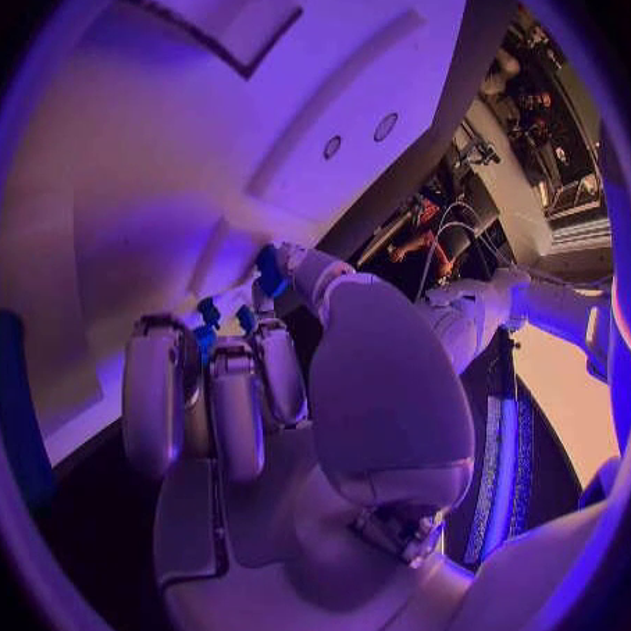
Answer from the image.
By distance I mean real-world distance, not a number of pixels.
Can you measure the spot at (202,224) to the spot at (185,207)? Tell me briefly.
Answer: Just about 1.4 centimeters.
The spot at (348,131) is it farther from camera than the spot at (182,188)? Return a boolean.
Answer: true
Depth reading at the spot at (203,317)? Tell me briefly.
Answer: About 13.1 centimeters.
